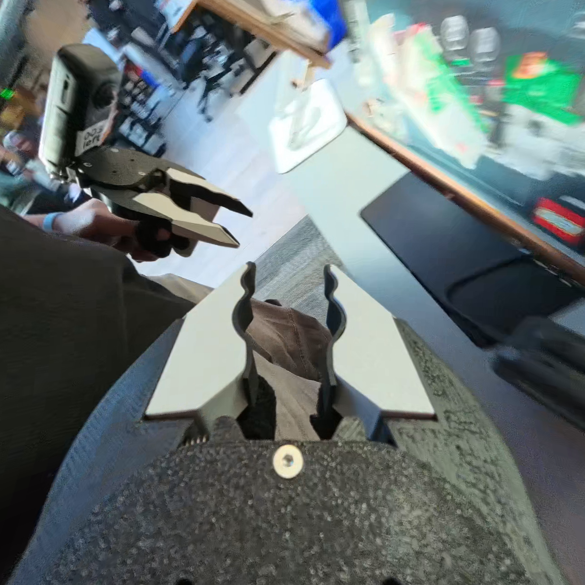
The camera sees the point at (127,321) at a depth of 214 mm.
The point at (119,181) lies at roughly 229 mm from the camera.
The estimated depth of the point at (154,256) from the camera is 296 mm.
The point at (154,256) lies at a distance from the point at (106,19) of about 4874 mm.
